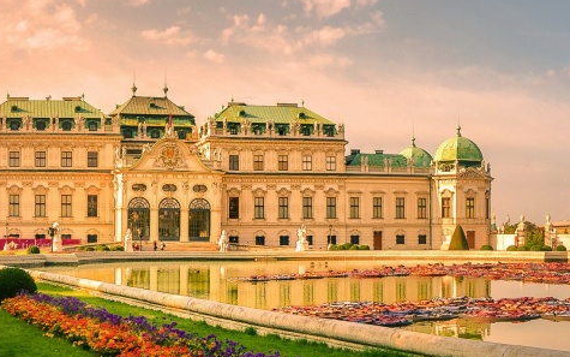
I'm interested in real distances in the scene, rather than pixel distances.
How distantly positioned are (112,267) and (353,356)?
42306mm

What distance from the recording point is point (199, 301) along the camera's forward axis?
2430cm

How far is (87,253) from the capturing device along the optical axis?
68.7m

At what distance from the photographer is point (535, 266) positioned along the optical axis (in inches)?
2062

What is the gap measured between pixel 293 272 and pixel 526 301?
69.6ft

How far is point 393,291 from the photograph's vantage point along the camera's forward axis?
3498cm

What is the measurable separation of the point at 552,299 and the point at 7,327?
15.0 metres

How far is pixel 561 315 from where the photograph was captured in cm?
2449

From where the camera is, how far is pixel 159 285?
132 feet

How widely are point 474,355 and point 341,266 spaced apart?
4112cm

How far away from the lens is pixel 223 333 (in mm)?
20083

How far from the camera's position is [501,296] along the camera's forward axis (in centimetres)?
3201

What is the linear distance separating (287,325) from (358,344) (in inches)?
105

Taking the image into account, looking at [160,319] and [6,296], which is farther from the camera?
[6,296]

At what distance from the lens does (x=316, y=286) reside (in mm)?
38581

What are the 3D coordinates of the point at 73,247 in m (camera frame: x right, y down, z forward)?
(-15.01, 4.85, 75.65)

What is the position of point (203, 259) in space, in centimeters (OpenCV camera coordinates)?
(-505, 510, 6552)

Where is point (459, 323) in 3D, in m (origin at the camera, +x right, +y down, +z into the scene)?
(4.11, 3.45, 23.35)

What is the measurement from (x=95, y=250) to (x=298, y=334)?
53202 millimetres
